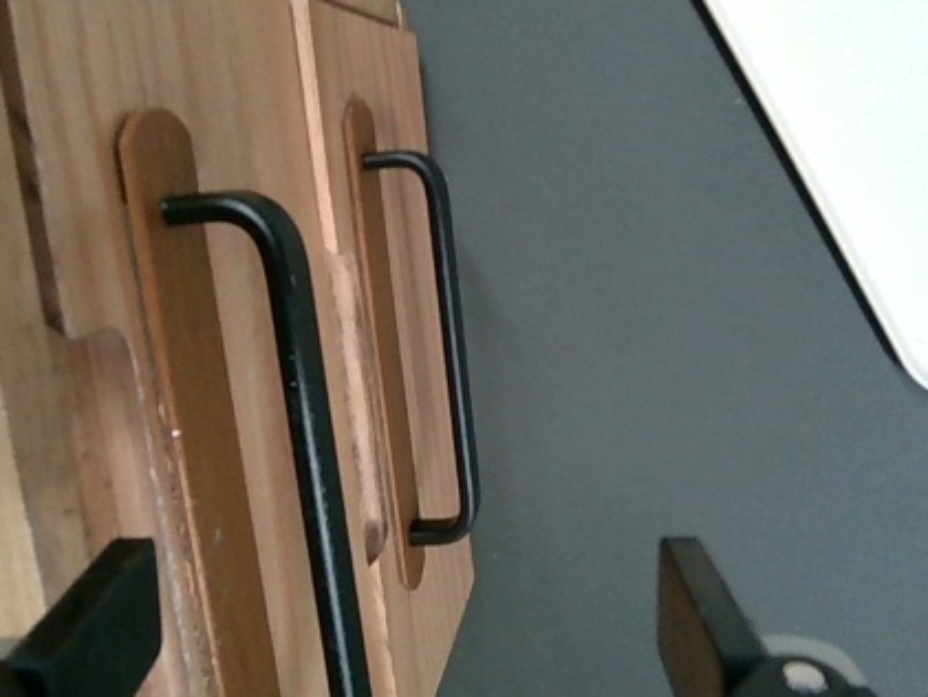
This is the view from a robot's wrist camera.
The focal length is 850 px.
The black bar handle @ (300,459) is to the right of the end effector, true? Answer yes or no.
No
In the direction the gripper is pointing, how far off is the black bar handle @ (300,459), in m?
Approximately 0.05 m
